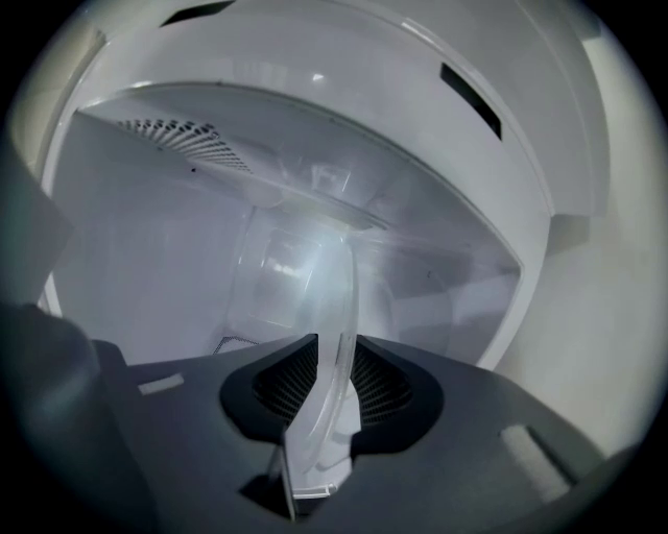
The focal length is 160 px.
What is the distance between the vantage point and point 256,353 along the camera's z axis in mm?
69

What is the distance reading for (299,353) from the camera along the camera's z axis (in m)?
0.080

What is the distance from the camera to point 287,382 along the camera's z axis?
0.070m

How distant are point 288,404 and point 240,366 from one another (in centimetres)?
3.7

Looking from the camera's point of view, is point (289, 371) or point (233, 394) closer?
point (233, 394)

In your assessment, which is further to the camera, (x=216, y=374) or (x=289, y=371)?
(x=289, y=371)

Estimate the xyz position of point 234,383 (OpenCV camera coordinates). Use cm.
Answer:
(-3.8, 4.5, 4.6)

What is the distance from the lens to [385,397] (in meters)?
0.061

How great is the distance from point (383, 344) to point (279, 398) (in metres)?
0.063

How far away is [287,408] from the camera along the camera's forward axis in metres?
0.066

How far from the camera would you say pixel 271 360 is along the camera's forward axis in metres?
0.065

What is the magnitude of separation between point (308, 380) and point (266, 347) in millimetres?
39

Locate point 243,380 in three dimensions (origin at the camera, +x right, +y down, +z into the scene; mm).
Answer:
(-36, 45, 49)

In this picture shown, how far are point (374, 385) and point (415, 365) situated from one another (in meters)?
0.028

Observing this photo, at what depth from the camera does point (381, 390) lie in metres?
0.066

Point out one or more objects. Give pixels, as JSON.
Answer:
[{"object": "vent grille", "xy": [179, 137]}, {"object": "glass turntable plate", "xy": [326, 304]}]

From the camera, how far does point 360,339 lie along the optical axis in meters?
0.092
